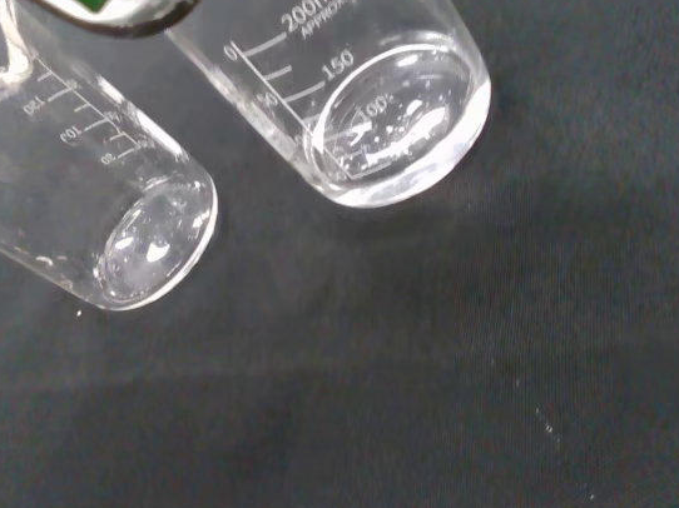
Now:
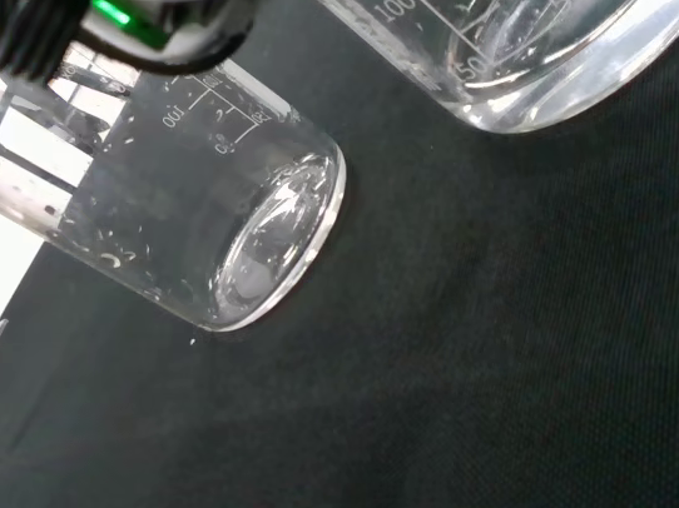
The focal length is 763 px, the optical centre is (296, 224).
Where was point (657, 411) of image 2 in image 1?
[435, 387]
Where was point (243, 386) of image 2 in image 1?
[141, 354]
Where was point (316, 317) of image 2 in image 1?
[203, 308]
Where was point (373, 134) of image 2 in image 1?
[235, 170]
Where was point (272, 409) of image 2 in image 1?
[174, 373]
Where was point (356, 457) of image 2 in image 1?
[253, 407]
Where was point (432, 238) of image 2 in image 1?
[295, 266]
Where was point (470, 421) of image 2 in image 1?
[331, 388]
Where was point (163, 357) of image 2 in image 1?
[41, 322]
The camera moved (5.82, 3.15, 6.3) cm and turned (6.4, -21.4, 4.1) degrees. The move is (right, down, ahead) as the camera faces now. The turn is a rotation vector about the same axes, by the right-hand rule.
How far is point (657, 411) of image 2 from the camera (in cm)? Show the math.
In image 1: (435, 387)
Lens distortion: small
Corrected for the turn = (435, 387) rotated by (-6.4, 21.4, -4.1) degrees = (797, 490)
Disparity in x = 797 - 657 = 140 px
Pixels from centre = 797 - 296 = 501 px
Depth = (focal length * move right - pixels from centre * move ahead) / disparity = (763 * 5.82 - 501 * 6.3) / 140 = (4440.66 - 3156.3) / 140 = 1284.36 / 140 = 9.2 cm
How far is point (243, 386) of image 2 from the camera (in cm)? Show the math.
In image 1: (141, 354)
Lens distortion: small
Corrected for the turn = (141, 354) rotated by (-6.4, 21.4, -4.1) degrees = (442, 445)
Disparity in x = 442 - 243 = 199 px
Pixels from centre = 442 - 296 = 146 px
Depth = (focal length * move right - pixels from centre * move ahead) / disparity = (763 * 5.82 - 146 * 6.3) / 199 = (4440.66 - 919.8) / 199 = 3520.86 / 199 = 17.7 cm
